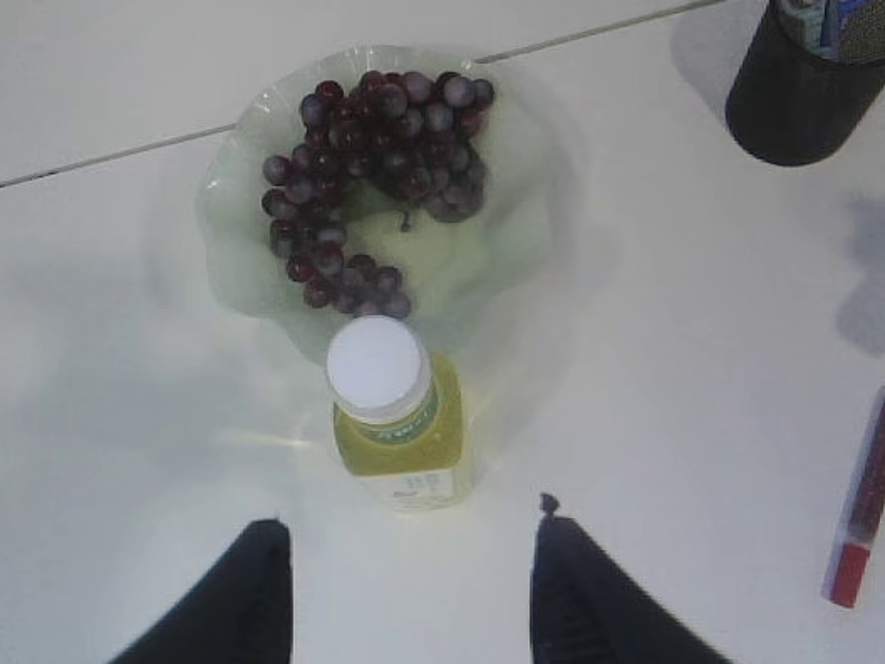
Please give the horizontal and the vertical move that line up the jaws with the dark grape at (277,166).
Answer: 3.1 in left, 0.0 in up
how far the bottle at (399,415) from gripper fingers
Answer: about 8.0 in
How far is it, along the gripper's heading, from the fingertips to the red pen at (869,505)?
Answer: about 12.2 in
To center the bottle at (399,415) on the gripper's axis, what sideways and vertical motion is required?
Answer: 0.1 in left, 2.5 in down
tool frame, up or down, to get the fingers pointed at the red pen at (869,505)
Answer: down
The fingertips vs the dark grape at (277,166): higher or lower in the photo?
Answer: lower
